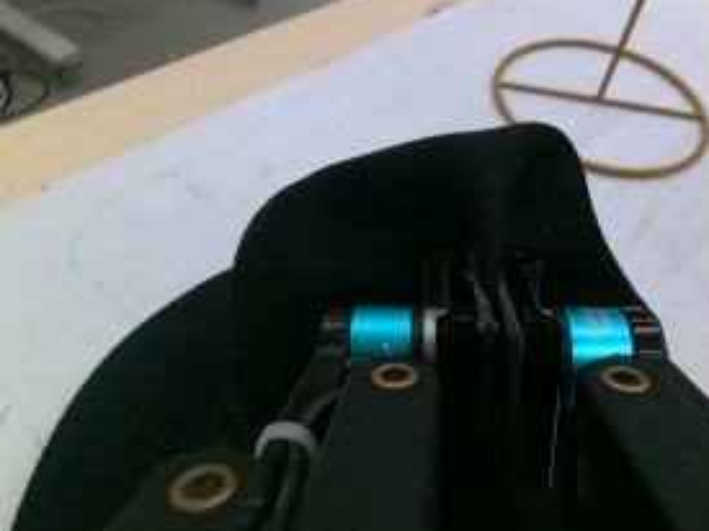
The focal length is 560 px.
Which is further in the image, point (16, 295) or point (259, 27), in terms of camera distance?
point (259, 27)

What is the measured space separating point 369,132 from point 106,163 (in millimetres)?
156

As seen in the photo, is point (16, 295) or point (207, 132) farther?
point (207, 132)

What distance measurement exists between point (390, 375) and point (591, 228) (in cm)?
7.1

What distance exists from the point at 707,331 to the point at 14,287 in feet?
1.14

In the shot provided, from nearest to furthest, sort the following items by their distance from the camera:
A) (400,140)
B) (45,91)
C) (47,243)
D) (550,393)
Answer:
1. (550,393)
2. (47,243)
3. (400,140)
4. (45,91)

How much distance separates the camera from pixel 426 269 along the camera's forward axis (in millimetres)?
106

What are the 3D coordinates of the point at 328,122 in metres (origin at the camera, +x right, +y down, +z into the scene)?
(-0.016, -0.094, 0.370)

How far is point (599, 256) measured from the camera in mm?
119

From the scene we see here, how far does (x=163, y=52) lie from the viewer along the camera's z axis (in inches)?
59.42

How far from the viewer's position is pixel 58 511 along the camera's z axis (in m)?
0.21

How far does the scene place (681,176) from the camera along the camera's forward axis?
0.34 meters

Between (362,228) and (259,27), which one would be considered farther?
(259,27)

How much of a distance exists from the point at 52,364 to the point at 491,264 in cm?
23.1

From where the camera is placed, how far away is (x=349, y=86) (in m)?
0.39

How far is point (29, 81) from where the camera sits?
141.2cm

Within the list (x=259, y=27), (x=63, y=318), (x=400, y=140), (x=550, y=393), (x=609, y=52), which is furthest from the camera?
(x=259, y=27)

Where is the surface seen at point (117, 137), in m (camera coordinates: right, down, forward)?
(-0.146, -0.080, 0.368)

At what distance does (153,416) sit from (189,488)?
188 mm

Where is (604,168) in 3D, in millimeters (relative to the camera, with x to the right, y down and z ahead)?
(161, -62, 343)

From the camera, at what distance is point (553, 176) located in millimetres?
118

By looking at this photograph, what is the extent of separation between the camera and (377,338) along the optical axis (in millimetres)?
88

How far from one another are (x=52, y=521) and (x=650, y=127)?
1.324 feet
